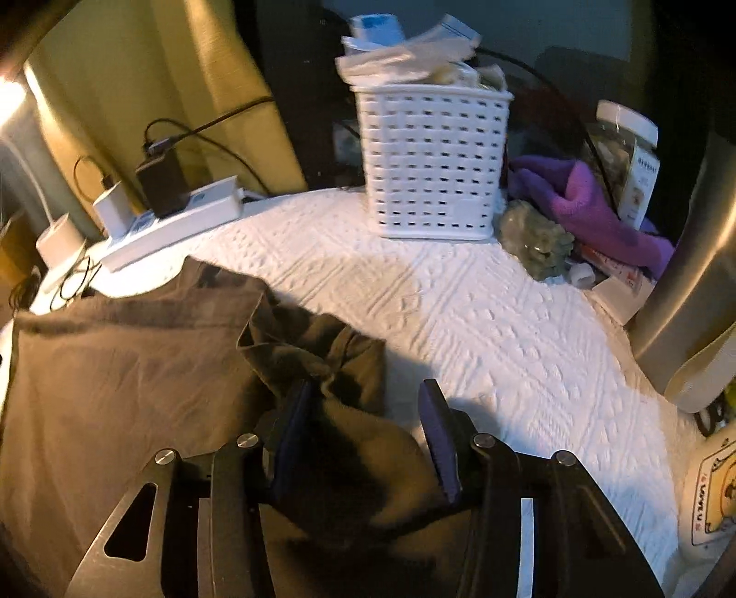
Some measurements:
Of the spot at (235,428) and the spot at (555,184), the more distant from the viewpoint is the spot at (555,184).
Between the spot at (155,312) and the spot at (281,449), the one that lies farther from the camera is the spot at (155,312).
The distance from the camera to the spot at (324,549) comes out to 79 millimetres.
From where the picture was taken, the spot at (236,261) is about 209 millimetres away.
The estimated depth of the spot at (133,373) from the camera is 134 millimetres.
